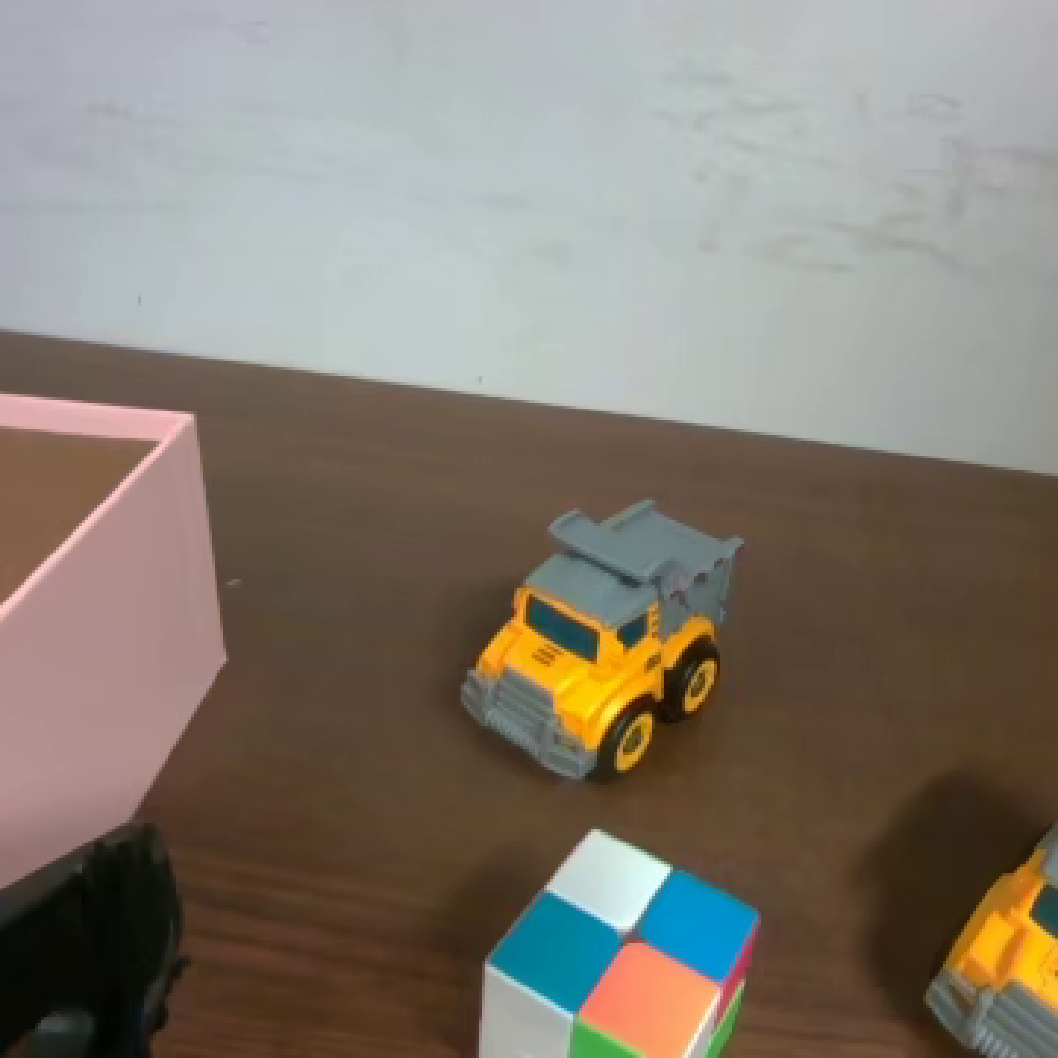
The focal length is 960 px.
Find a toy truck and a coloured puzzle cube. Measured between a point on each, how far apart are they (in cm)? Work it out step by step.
Toy truck: pixel (598, 665), depth ≈ 31.8 cm
Coloured puzzle cube: pixel (618, 965), depth ≈ 21.9 cm
Offset across the image ≈ 5.5 cm
Depth offset = 31.8 − 21.9 = 9.9 cm
Total distance = √(offset across the image² + depth offset²) = √(5.5² + 9.9²) = 11.3 cm
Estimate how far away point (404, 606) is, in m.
0.412
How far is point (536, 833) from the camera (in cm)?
31.3
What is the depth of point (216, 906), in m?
0.275
